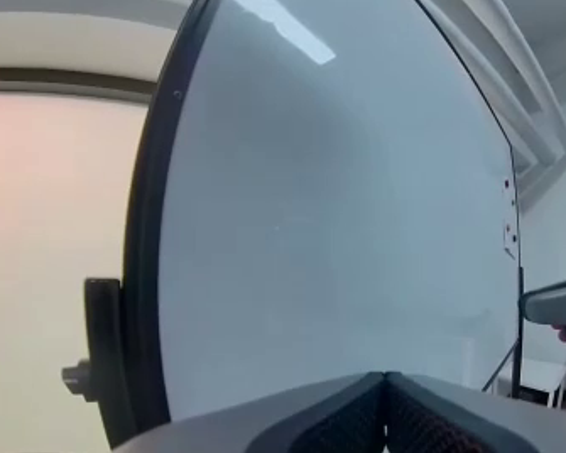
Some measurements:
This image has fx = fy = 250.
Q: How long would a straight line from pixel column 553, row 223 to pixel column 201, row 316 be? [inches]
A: 90.2 inches
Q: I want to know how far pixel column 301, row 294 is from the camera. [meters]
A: 0.208 meters
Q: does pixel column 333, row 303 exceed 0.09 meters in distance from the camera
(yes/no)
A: yes
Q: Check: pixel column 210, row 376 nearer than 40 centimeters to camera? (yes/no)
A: yes
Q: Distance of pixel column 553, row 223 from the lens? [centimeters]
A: 121.3 centimeters
